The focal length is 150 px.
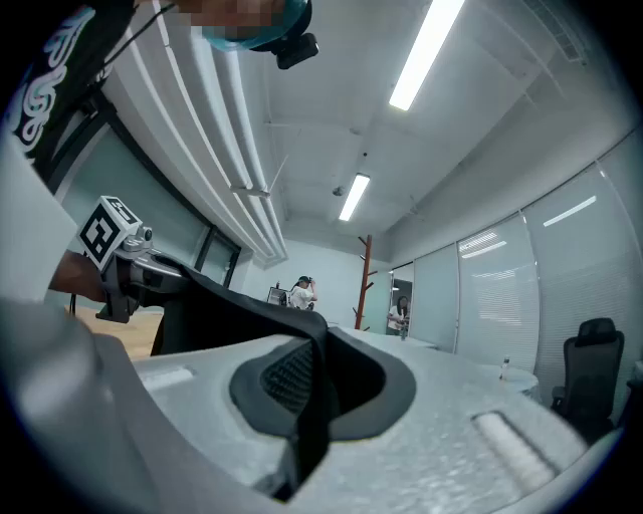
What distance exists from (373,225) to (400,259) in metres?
1.197

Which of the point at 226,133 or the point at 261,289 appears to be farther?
the point at 261,289

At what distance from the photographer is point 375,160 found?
2.250 metres

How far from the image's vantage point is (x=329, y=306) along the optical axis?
11.756ft

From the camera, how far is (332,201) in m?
3.474

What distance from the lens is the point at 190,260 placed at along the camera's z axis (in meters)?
1.634

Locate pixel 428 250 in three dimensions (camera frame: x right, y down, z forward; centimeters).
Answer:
(209.9, -7.2, 267.6)

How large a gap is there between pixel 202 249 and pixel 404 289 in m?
4.052

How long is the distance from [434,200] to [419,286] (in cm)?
181.8

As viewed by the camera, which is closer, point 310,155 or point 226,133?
point 226,133

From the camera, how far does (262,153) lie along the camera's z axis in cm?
198.7

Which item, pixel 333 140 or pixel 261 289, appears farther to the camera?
pixel 261 289

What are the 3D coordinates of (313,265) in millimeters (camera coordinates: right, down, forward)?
(-230, 291, 3835)

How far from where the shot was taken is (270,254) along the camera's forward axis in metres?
3.670

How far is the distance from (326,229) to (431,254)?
2.654m

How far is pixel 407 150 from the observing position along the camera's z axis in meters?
1.916

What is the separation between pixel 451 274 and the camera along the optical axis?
205.6 cm

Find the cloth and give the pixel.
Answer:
(307, 402)
